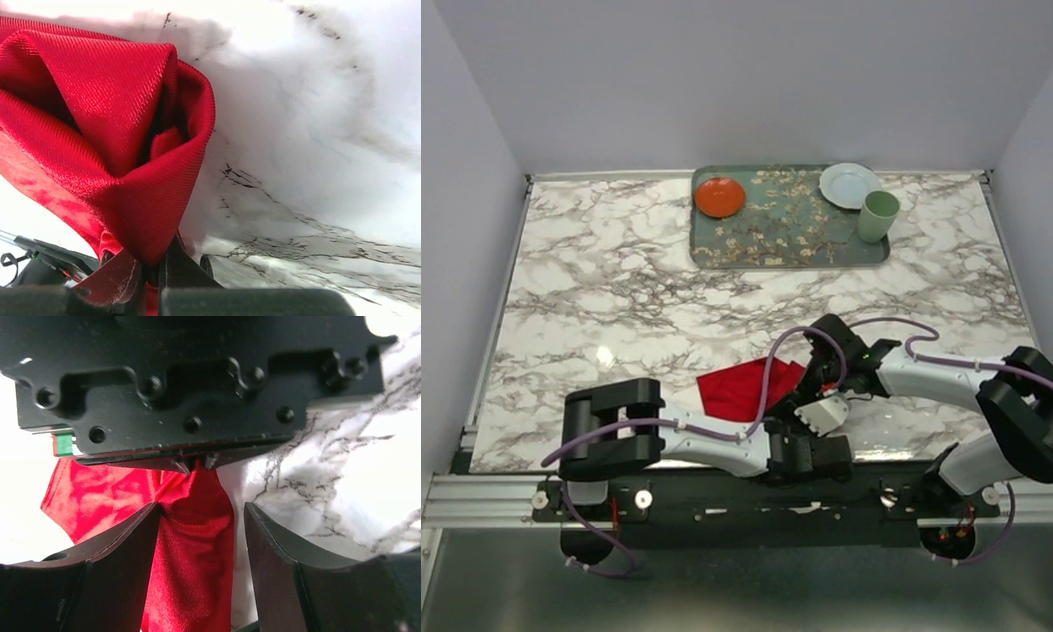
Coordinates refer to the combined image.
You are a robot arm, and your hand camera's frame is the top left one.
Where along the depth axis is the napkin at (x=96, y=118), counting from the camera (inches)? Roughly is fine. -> 3
